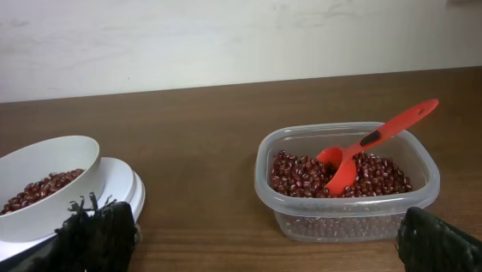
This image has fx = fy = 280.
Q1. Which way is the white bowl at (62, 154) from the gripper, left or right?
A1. To grasp the white bowl at (62, 154), the jaws have to slide left.

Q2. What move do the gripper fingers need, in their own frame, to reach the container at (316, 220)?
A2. Reaching the container at (316, 220) means the fingers travel 4 cm to the right, 11 cm down and 11 cm forward.

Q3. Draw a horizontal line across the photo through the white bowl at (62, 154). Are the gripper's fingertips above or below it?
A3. The gripper's fingertips appear below the white bowl at (62, 154) in the photo.

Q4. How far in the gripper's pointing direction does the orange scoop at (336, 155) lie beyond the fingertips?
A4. The approach-axis offset between the TCP and the orange scoop at (336, 155) is 19 cm.

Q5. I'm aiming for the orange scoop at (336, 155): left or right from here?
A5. Horizontally, the orange scoop at (336, 155) is offset from the gripper to the right.

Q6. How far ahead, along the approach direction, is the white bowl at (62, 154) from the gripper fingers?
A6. To be level with the white bowl at (62, 154), the gripper must still advance 20 cm.

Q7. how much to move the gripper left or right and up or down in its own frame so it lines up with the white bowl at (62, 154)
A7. In the gripper frame, pointing the fingers straight at the white bowl at (62, 154) calls for a shift of 25 cm to the left and 10 cm down.

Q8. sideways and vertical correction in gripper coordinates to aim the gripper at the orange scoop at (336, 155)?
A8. To center the orange scoop at (336, 155) on the tool axis, the gripper moves 7 cm to the right and 9 cm down.

